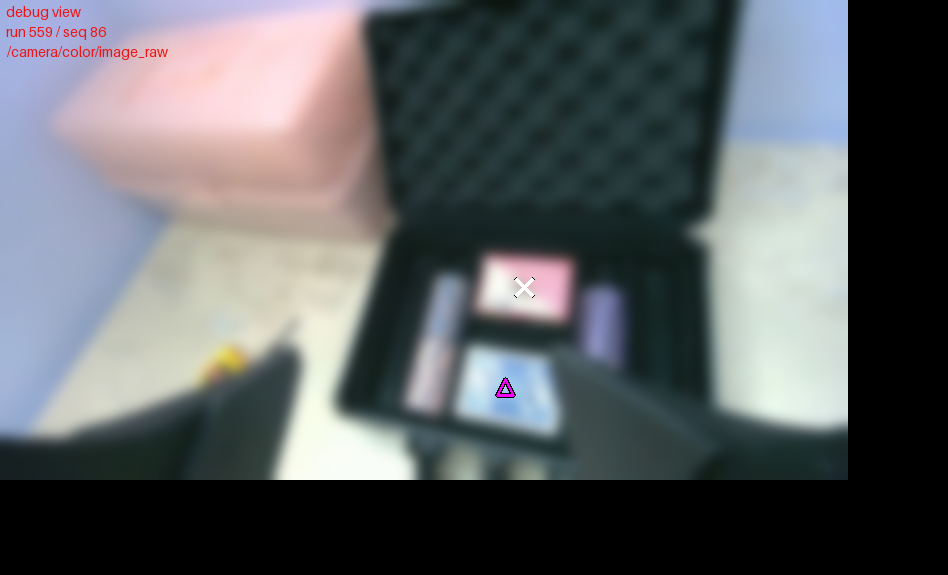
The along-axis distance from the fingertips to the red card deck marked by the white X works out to 212 mm.
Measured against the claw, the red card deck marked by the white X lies right.
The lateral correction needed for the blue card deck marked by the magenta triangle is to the right.
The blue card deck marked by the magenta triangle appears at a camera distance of 394 mm.
